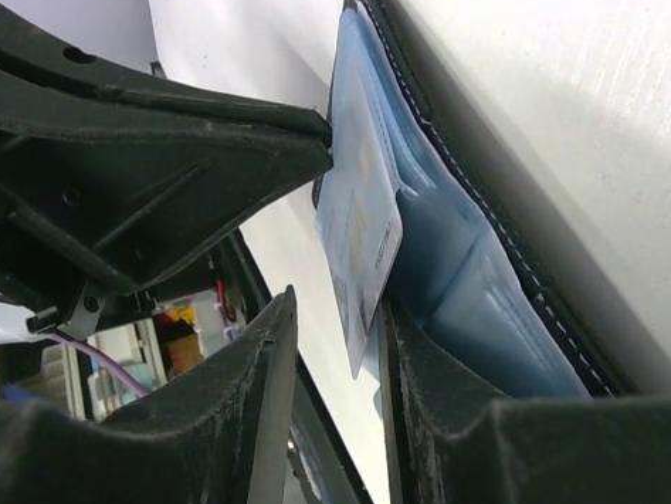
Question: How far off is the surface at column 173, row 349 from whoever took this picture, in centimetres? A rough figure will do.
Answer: Approx. 260cm.

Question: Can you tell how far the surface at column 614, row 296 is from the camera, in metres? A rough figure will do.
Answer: Approx. 0.09m.

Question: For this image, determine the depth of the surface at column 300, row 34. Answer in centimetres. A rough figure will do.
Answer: Approx. 20cm.

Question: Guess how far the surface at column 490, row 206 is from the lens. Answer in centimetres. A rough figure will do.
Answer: Approx. 11cm.

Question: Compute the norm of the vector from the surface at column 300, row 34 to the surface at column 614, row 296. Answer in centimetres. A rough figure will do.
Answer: Approx. 15cm.

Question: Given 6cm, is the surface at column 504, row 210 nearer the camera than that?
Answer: Nope.

